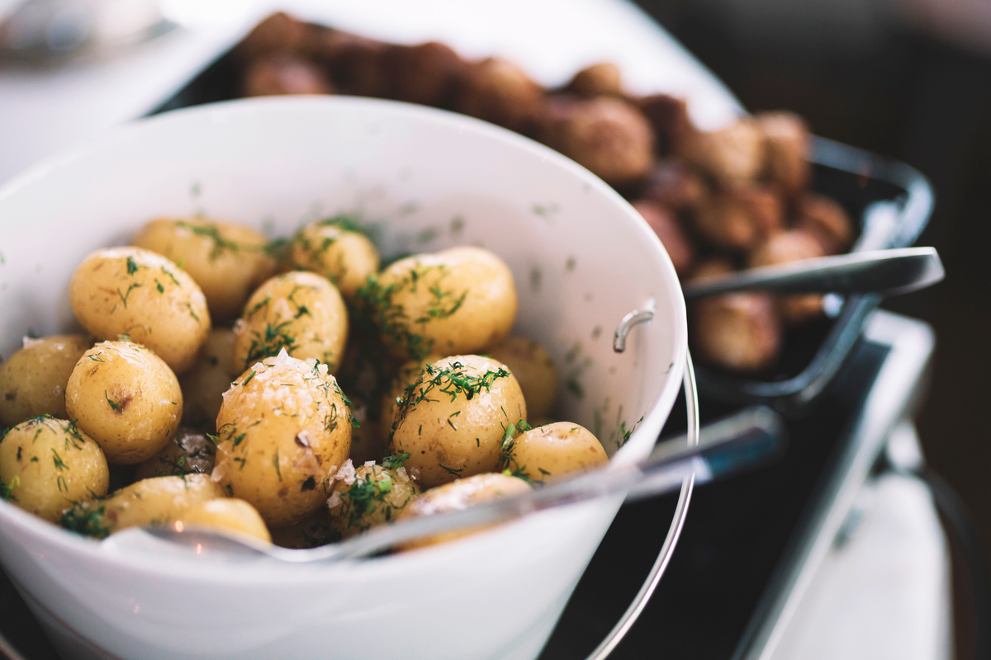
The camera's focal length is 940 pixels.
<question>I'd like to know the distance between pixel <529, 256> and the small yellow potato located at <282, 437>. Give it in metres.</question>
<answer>Somewhere around 0.127 m.</answer>
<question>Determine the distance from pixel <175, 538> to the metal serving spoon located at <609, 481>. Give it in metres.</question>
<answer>It's about 0.114 m.</answer>
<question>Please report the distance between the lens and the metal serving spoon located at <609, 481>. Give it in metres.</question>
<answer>Roughly 0.238 m.</answer>
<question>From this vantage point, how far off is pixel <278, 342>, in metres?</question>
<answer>It's about 0.309 m away.</answer>
